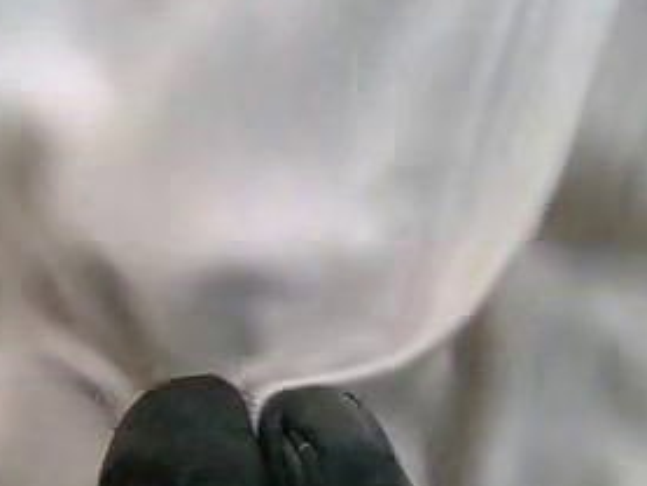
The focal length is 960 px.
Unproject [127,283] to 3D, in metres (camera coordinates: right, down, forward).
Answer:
(-0.021, 0.004, 0.101)

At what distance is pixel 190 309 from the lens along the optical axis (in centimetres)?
10.0

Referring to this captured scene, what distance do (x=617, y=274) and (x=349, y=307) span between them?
3.3cm

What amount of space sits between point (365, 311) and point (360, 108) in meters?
0.021

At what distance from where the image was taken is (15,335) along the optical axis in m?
0.107

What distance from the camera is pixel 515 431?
0.383ft

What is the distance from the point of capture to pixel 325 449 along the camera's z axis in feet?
0.253

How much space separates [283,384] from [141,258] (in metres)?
0.020

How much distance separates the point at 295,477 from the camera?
0.075m

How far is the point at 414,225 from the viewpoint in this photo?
0.340 ft

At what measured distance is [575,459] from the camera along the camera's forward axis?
0.120 m

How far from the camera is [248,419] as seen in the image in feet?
0.289

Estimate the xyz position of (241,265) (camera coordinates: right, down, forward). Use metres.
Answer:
(-0.009, 0.002, 0.099)

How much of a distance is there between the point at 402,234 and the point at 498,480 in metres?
0.036

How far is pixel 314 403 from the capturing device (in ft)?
0.282

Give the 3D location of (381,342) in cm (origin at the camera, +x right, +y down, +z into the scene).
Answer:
(0.6, 1.1, 10.6)
